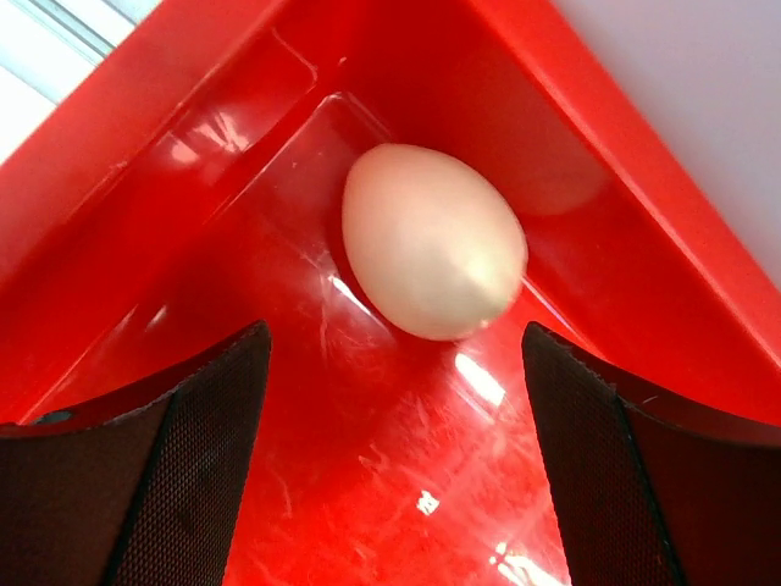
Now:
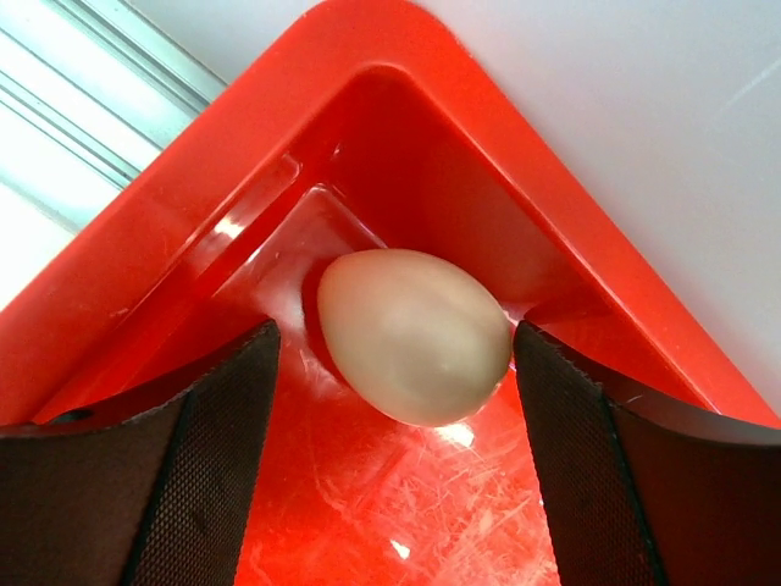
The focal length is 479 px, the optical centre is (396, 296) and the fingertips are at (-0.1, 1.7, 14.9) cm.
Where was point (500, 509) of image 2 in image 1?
[515, 433]
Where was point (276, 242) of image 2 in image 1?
[293, 150]
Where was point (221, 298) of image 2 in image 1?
[235, 211]
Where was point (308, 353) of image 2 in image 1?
[328, 266]
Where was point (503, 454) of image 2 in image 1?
[520, 378]
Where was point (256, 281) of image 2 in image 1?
[274, 190]
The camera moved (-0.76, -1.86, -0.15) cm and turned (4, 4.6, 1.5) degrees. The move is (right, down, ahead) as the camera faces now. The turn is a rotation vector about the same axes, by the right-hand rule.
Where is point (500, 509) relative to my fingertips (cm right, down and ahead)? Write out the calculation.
Same point in image 1: (515, 433)
Lens distortion: small
With the camera's turn undone = (515, 433) rotated by (-4, -4.6, -1.5) degrees = (481, 465)
Parallax in y = 465 - 509 = -44 px
Pixels from centre = 465 - 296 = 169 px
Depth = (focal length · move down - pixels from centre · move ahead) / parallax = (479 · (-1.86) - 169 · (-0.15)) / (-44) = (-890.94 - (-25.35)) / (-44) = -865.59 / (-44) = 19.7 cm
Right of the camera = (x - centre x) · depth / focal length = (500 - 396) · 19.7 / 479 = 4.3 cm
Down from the camera = (y - centre y) · depth / focal length = (509 - 296) · 19.7 / 479 = 8.8 cm
Offset = (right, down, depth) - fingertips = (4.3, 8.8, 19.7) - (-0.1, 1.7, 14.9) = (4.4, 7.1, 4.8) cm
Between the fingers? no
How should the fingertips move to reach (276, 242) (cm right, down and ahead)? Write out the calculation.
Same point in image 1: (293, 150)
Lens distortion: small
With the camera's turn undone = (293, 150) rotated by (-4, -4.6, -1.5) degrees = (251, 186)
Parallax in y = 186 - 242 = -56 px
Pixels from centre = 186 - 296 = -110 px
Depth = (focal length · move down - pixels from centre · move ahead) / parallax = (479 · (-1.86) - (-110) · (-0.15)) / (-56) = (-890.94 - 16.5) / (-56) = -907.44 / (-56) = 16.2 cm
Right of the camera = (x - centre x) · depth / focal length = (276 - 396) · 16.2 / 479 = -4.1 cm
Down from the camera = (y - centre y) · depth / focal length = (242 - 296) · 16.2 / 479 = -1.8 cm
Offset = (right, down, depth) - fingertips = (-4.1, -1.8, 16.2) - (-0.1, 1.7, 14.9) = (-4.0, -3.5, 1.3) cm
Between the fingers? no
